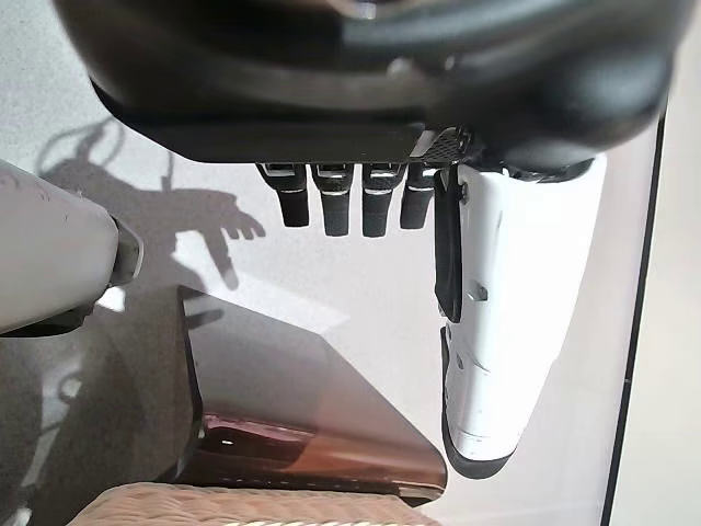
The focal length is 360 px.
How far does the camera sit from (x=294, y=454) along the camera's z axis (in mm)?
268

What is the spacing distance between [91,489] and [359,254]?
1.851 ft

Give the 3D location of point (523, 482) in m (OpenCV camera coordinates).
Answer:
(0.461, 0.634, 0.990)

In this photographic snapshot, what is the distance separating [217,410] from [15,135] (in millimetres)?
498

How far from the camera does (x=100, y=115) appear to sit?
20.31 inches

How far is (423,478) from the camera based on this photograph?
0.337 meters

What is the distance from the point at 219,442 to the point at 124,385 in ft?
1.266

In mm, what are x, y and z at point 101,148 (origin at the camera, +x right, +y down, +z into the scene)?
(-379, -160, 516)

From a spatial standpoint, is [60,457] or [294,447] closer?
[294,447]

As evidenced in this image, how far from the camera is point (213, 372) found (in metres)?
0.311

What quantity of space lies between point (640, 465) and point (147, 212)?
4.828 feet

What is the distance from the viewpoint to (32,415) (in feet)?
1.545

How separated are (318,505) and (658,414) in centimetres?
127.0

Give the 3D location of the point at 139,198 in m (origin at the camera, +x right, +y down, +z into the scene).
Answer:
(-0.336, -0.090, 0.540)

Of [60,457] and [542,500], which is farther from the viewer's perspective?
[542,500]

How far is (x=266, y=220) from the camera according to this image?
0.642 m

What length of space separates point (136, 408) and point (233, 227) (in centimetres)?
31.3

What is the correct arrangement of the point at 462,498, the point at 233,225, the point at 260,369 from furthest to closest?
the point at 462,498 → the point at 233,225 → the point at 260,369

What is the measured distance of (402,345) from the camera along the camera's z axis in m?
0.794

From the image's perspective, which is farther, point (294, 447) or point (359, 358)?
point (359, 358)

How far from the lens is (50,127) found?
1.596 ft

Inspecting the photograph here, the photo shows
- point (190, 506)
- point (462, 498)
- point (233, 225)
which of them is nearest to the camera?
point (190, 506)

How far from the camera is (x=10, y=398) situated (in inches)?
18.11
